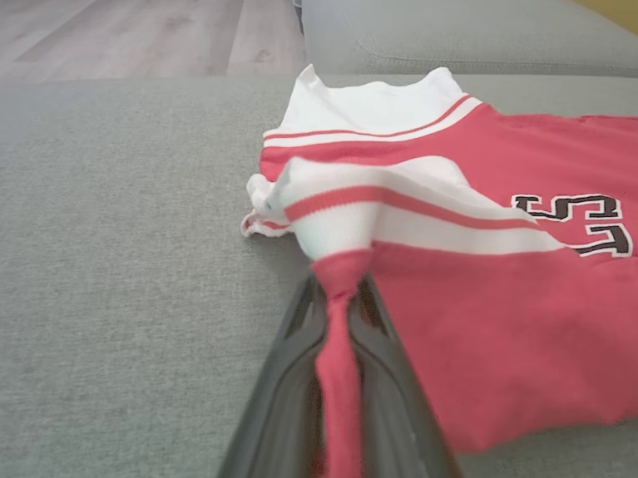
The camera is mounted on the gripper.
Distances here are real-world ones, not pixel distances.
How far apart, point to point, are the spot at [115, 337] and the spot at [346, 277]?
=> ~12.2cm
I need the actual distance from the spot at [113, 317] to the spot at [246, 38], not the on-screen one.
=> ~167.9cm
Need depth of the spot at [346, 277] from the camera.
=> ~8.8cm
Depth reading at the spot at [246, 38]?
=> ~161.9cm
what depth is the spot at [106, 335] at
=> ~16.7cm
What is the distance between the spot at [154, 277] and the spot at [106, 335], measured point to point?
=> ~3.3cm
